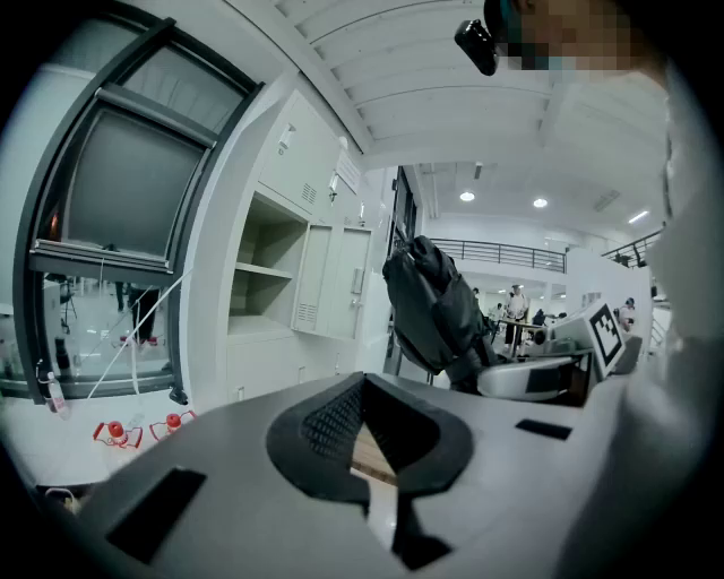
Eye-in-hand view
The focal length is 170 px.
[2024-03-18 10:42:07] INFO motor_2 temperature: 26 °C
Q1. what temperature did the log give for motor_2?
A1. 26 °c

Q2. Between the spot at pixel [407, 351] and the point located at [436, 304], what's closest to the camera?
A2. the point located at [436, 304]

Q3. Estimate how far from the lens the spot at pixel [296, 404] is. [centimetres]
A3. 6.5 centimetres

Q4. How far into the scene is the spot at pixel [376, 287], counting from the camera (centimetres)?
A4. 125.4 centimetres

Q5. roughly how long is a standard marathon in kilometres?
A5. about 42 km

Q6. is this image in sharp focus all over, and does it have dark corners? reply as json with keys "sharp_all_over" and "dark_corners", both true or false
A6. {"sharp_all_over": false, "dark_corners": true}

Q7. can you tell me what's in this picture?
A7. a fisheye view over a gripper shows an open pale locker, a window with a dark frame, a black bag, some red-topped items low on the left, and people in the background.

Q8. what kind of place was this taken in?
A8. it's a big white indoor space with lockers and an upper level with railings.

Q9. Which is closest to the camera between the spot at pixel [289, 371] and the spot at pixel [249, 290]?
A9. the spot at pixel [289, 371]

